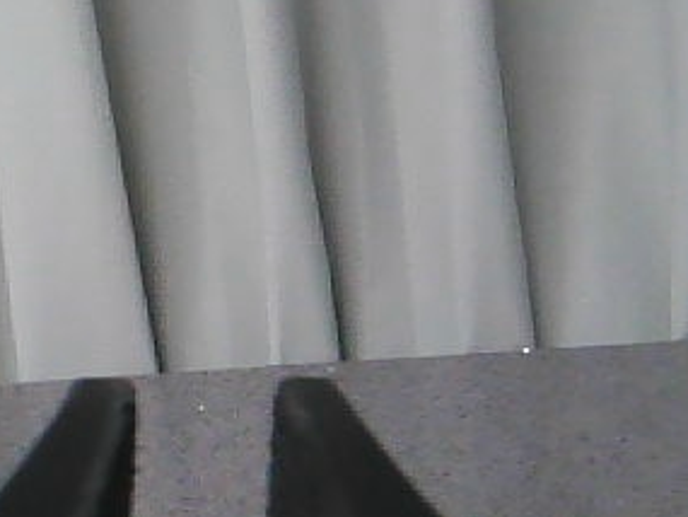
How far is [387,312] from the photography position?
83.3 centimetres

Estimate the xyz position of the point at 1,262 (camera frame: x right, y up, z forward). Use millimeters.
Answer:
(-238, -4, 814)

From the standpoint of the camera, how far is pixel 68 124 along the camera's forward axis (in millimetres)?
755

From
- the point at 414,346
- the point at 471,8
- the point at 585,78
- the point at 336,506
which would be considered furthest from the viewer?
the point at 414,346

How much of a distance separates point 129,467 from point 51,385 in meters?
0.758

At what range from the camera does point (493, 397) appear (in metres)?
0.772

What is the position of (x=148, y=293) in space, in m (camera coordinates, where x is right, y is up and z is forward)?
(-0.135, -0.025, 0.821)

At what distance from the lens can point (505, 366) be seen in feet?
2.659

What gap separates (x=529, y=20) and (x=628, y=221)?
0.149 m

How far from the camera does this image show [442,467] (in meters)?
0.704

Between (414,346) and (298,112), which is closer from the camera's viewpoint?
(298,112)

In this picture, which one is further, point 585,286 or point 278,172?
point 585,286

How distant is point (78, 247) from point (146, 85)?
11.9cm

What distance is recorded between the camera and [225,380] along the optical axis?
82.0 cm

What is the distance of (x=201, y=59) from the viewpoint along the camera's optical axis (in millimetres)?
763

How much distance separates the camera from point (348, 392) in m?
0.792

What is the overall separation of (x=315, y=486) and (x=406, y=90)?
0.686 m

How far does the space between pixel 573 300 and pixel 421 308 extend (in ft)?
0.327

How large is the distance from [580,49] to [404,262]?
17.9 cm

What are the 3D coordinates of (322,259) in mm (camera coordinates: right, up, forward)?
(-15, -1, 804)

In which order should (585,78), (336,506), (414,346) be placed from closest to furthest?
(336,506)
(585,78)
(414,346)

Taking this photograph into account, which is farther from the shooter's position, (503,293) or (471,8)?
(503,293)

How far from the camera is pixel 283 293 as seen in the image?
2.657ft
